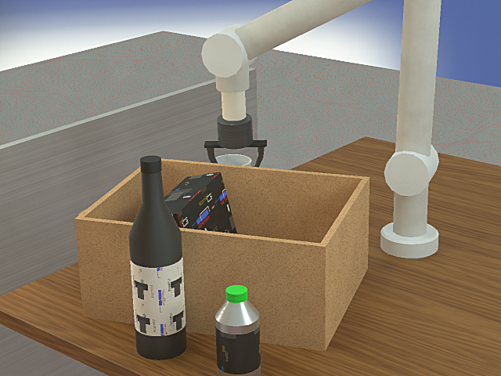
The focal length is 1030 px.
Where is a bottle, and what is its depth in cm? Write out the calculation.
Location: (156, 271)
Edges: (150, 156), (161, 359)
Size in the image = √((161 - 150)² + (359 - 156)²) = 203 px
Physical size ≈ 30.6 cm
Depth = focal length × physical size / size in the image = 1030 × 30.6 / 203 = 155.3 cm
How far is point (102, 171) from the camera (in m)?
2.34
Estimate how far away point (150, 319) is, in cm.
150.1
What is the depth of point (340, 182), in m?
1.75
